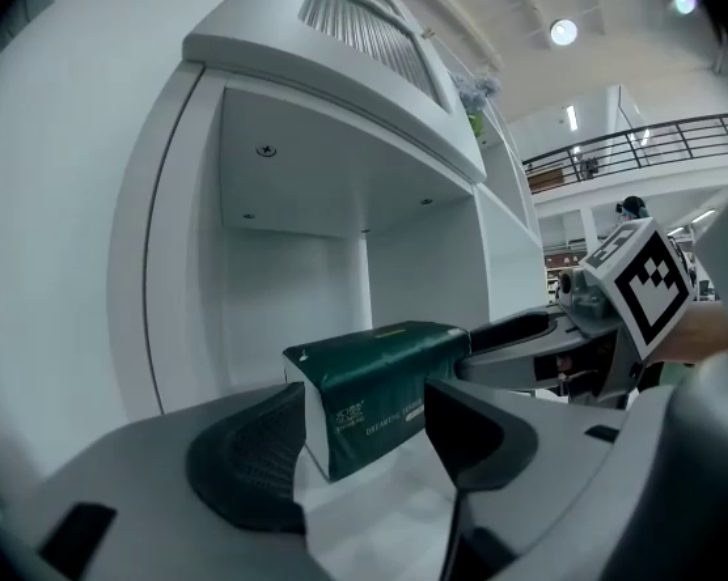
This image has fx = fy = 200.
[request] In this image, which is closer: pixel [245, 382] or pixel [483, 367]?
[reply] pixel [483, 367]
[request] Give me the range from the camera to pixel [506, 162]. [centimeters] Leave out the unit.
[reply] 46.4
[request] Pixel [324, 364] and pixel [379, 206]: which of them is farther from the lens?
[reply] pixel [379, 206]
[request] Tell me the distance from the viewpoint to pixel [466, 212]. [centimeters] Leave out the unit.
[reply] 22.0
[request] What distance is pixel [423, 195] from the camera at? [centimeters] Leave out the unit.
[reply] 21.3
